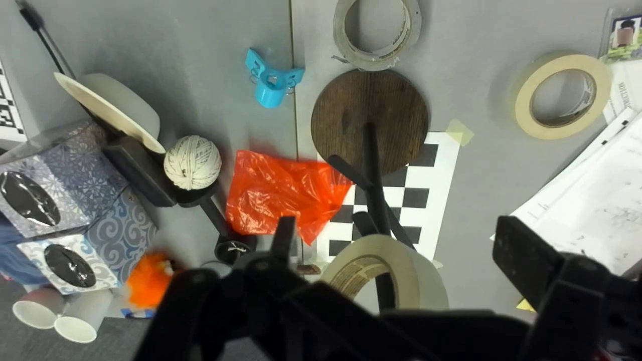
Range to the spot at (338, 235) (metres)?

approx. 0.677 metres

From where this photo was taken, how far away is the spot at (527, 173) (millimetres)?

approx. 582 millimetres

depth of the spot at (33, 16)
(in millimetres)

approx. 506 millimetres

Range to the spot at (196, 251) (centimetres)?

approx. 71.9 centimetres

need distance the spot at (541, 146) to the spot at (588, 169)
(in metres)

approx. 0.086 metres

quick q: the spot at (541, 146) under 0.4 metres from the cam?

no

